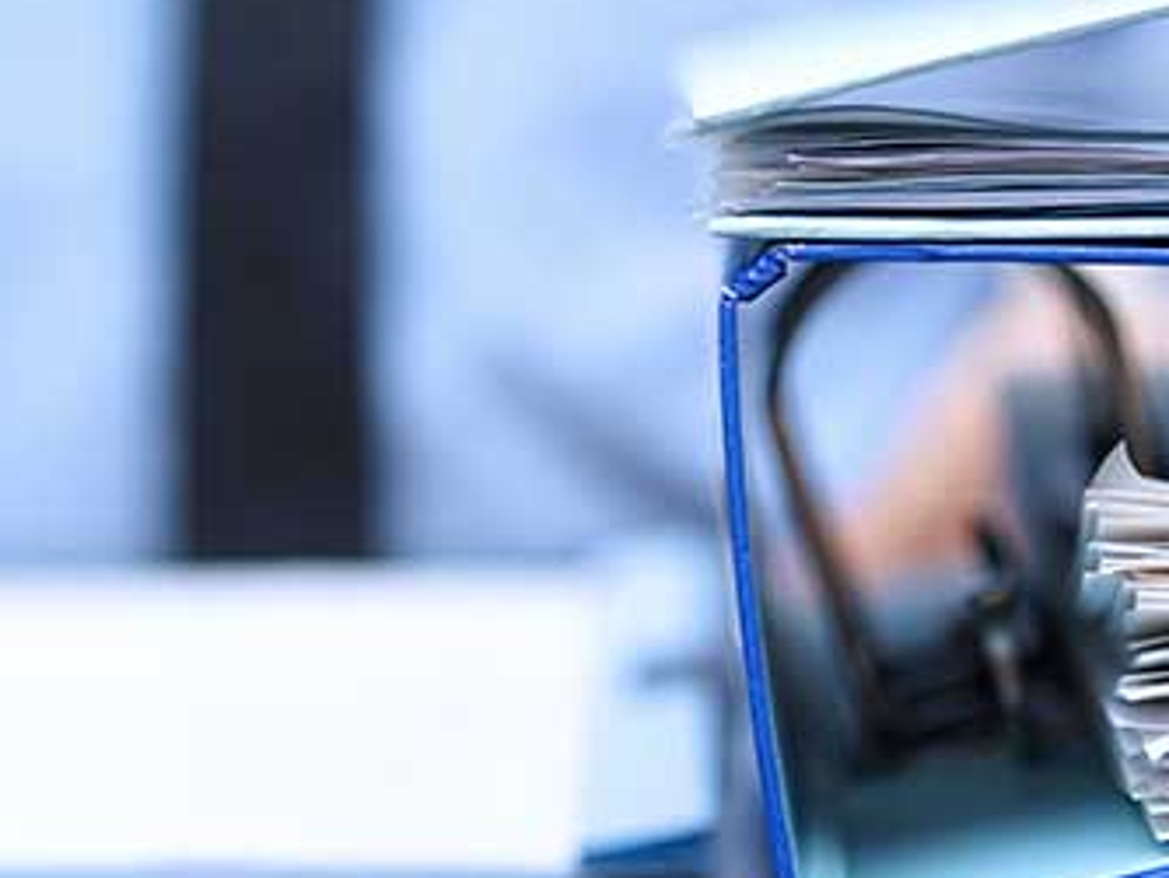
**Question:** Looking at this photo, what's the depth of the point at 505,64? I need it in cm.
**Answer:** Approximately 93.1 centimeters.

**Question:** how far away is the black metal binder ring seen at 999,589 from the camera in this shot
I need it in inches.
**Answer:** I'd estimate 19.9 inches.

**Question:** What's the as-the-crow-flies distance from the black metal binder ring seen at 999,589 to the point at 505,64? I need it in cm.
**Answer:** My estimate is 43.6 centimeters.

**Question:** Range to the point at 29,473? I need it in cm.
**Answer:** Around 94.2 centimeters.

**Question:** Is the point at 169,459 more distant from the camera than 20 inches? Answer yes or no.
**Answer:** Yes.

